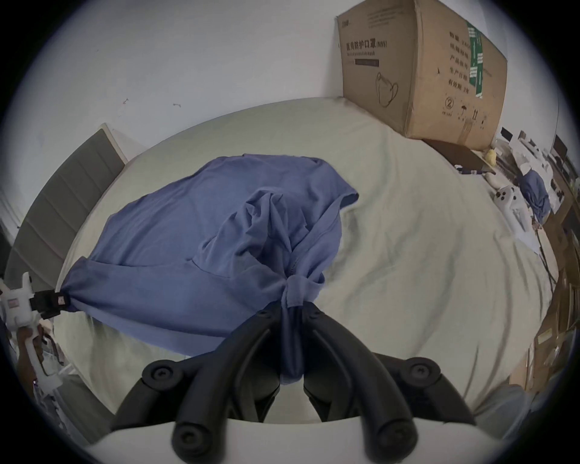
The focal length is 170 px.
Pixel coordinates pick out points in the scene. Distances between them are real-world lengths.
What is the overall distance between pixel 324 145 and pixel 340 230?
0.246m

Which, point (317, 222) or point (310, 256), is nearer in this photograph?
point (310, 256)

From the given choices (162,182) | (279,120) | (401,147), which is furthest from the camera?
(279,120)

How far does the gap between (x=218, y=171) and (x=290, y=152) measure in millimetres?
158

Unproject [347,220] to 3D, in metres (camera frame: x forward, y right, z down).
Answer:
(0.224, 0.078, -0.016)

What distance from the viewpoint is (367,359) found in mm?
50

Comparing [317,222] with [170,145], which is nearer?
[317,222]

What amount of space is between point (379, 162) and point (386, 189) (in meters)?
0.086

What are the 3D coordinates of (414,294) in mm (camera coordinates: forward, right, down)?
(154, 142, 70)

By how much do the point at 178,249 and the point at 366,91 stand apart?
80.8 centimetres

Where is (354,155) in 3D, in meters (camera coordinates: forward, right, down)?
(0.319, 0.134, -0.160)

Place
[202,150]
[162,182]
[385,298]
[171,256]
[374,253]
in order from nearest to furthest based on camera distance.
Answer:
[385,298] → [374,253] → [171,256] → [162,182] → [202,150]

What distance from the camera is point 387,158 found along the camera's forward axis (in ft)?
0.994

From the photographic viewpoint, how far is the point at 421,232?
19.6 centimetres

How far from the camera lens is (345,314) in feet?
0.517

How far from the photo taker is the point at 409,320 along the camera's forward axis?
139 millimetres

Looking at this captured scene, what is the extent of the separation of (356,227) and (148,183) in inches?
23.47

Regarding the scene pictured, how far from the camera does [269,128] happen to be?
0.469 metres

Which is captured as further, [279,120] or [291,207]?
[279,120]

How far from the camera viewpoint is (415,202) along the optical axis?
0.227 meters

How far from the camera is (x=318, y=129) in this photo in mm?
422

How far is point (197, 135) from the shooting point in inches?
23.29

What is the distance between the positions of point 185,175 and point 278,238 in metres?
0.350
